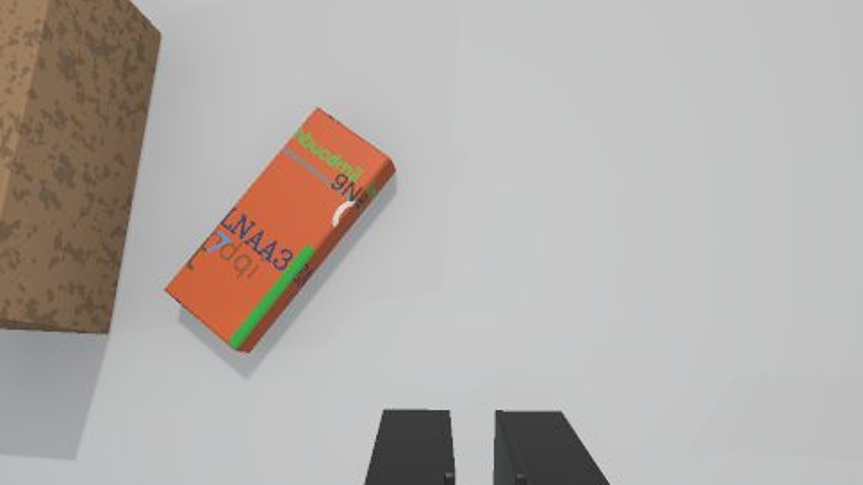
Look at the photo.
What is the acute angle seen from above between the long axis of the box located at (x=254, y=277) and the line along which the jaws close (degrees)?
About 53°
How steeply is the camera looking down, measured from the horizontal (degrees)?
About 74°
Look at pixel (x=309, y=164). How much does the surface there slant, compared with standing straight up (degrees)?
About 90°
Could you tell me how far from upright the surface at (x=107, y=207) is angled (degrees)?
About 0°
